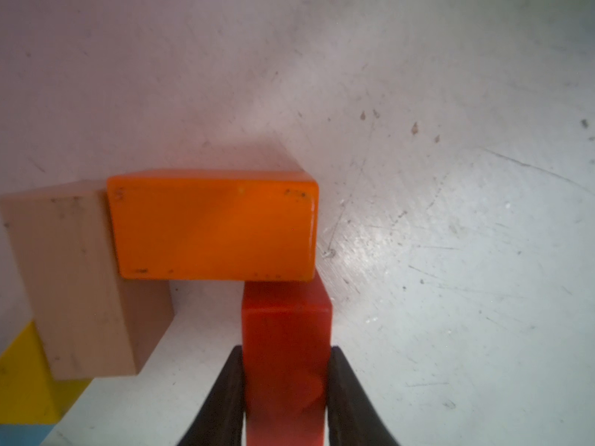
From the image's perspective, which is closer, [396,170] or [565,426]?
[396,170]

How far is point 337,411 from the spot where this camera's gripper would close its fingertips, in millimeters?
26

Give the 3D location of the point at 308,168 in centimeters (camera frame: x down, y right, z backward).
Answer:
(-2.0, 0.4, -9.7)

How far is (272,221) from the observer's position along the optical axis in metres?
0.072

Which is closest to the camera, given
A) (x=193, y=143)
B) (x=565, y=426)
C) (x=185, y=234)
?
(x=185, y=234)

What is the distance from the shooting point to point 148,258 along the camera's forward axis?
7.2 centimetres

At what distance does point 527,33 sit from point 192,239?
0.427 ft

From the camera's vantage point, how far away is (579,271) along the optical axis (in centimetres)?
11.8

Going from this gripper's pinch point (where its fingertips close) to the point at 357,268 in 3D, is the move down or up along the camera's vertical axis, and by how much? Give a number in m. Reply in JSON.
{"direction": "up", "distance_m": 0.031}

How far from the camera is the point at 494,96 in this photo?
9.6 centimetres

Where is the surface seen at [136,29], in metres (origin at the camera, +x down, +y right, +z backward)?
(-0.062, -0.055, -0.081)

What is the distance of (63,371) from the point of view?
8.0 cm

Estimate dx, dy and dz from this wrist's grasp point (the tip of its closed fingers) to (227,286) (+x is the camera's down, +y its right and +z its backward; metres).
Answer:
(-0.023, -0.026, -0.013)

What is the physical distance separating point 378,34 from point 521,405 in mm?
180

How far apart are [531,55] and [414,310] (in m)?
0.101

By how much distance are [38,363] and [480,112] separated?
17.7cm

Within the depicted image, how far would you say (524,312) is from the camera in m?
0.122

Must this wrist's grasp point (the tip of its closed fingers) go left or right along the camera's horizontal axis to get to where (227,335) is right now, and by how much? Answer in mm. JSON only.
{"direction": "left", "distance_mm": 27}

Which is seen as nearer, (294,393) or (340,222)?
(294,393)

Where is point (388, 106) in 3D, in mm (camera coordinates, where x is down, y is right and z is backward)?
(-40, 33, -93)

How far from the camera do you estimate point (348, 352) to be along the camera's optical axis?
0.122 meters

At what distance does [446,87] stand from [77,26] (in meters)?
0.130

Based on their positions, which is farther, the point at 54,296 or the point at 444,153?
the point at 444,153

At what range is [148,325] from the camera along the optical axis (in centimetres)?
9.0

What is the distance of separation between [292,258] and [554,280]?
124 millimetres

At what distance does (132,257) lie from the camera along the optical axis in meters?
0.072

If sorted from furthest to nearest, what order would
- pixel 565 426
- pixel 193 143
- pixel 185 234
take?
1. pixel 565 426
2. pixel 193 143
3. pixel 185 234
